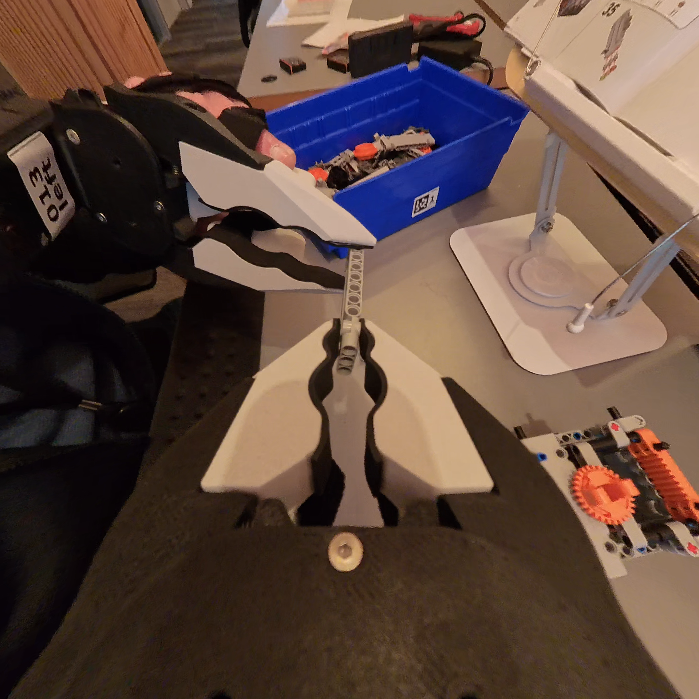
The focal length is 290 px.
Operator: Of the surface at [271, 114] and the surface at [613, 177], is the latter farther from the camera?
[a] Yes
[b] No
Robot: b
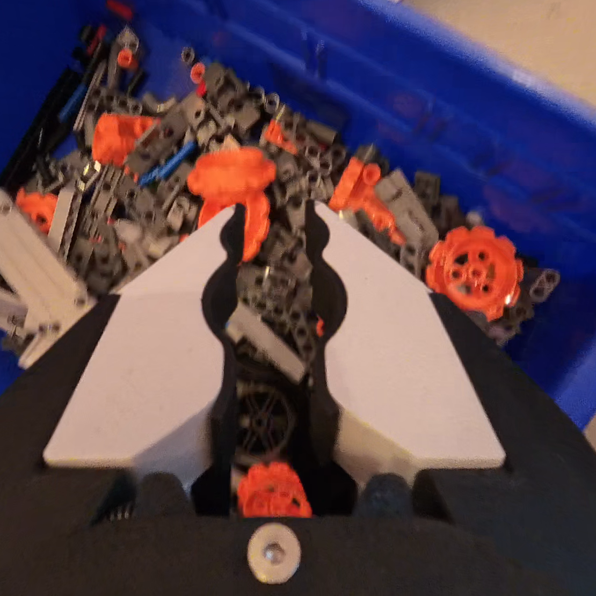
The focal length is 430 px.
Operator: Of the surface at [3, 187] and the surface at [77, 398], is the latter farther from the camera?
[a] No
[b] Yes
Robot: a
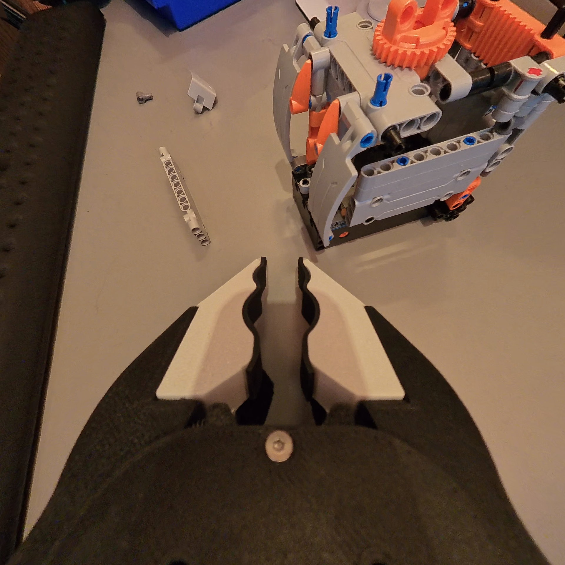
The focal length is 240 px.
Operator: Of the surface at [47, 127] and the surface at [374, 125], is the latter farther from the camera?
[a] No
[b] Yes
Robot: a
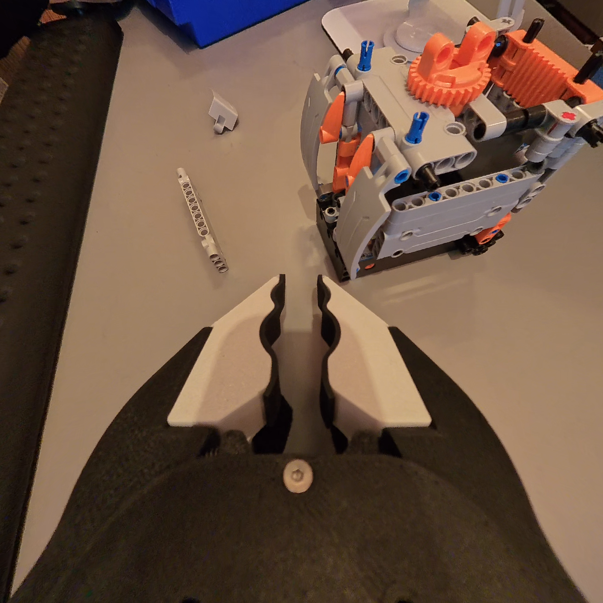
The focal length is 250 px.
Operator: Of the surface at [284, 24] and the surface at [204, 235], is the latter farther from the camera?
[a] Yes
[b] No
Robot: b
